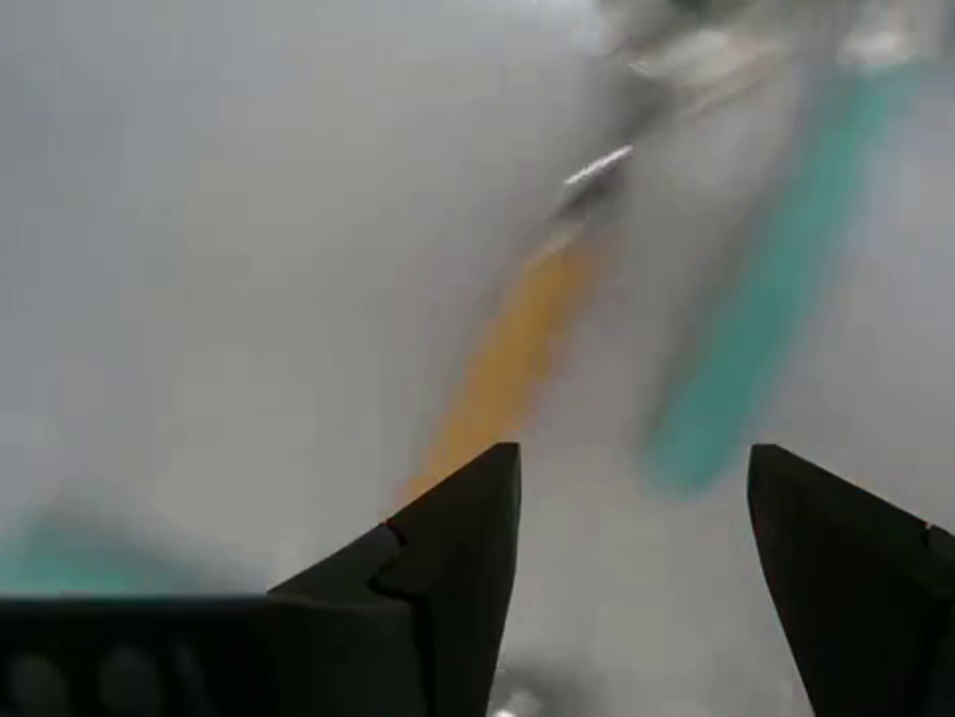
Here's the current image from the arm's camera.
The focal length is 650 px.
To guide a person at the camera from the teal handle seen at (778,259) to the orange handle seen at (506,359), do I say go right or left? left
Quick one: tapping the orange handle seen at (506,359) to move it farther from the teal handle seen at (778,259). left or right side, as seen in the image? right
